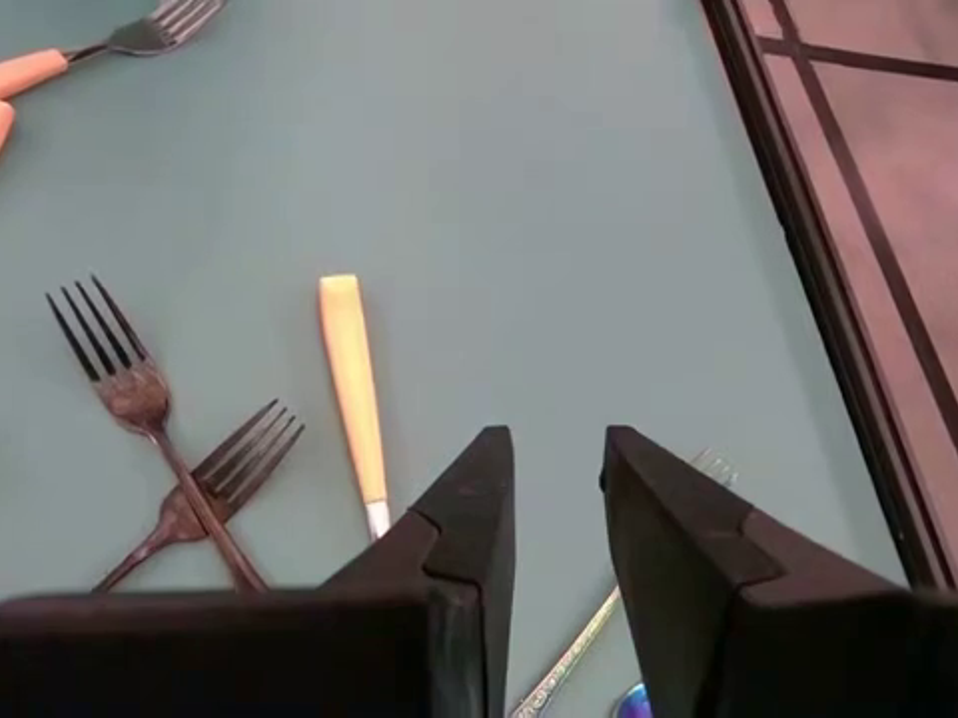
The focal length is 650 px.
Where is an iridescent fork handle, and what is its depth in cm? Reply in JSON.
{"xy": [555, 677], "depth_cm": 28.3}
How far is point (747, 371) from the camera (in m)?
0.381
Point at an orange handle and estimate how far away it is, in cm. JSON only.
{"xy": [338, 288], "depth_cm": 30.8}
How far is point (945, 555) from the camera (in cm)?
35.3
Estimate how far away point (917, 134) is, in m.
2.046
